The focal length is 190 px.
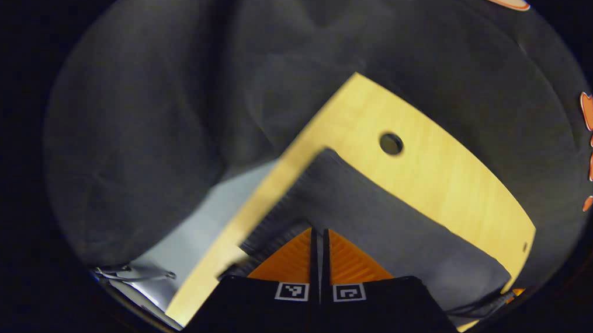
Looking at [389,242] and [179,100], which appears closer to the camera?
[389,242]

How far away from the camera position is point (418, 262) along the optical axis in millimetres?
246

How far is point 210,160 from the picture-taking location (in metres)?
0.756

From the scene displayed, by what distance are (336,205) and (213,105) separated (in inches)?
19.96

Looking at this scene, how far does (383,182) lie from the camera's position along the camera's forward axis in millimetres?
299

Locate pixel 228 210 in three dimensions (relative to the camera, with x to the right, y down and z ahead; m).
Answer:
(-0.404, 0.298, 1.028)

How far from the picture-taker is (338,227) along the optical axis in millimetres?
269

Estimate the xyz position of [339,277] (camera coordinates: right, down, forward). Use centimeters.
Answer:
(2.0, 6.8, 8.1)

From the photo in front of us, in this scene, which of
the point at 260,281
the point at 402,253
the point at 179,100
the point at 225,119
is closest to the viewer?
the point at 260,281

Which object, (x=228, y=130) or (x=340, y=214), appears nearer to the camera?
(x=340, y=214)

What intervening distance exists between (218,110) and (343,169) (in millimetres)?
496

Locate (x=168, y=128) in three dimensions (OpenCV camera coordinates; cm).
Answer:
(-37.2, -11.5, 43.5)

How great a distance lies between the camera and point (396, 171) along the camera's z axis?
0.308 m

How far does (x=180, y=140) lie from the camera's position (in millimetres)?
514

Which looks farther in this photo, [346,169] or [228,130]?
[228,130]

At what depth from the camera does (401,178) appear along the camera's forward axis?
303mm

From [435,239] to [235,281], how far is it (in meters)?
0.364

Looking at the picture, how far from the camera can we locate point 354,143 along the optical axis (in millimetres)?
321

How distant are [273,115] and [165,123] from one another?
15.88 inches

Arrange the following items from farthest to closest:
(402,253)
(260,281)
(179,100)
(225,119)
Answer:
(225,119) → (179,100) → (402,253) → (260,281)

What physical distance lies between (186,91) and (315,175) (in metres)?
0.419

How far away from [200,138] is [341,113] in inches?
19.51

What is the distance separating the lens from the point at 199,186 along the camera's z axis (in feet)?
2.705
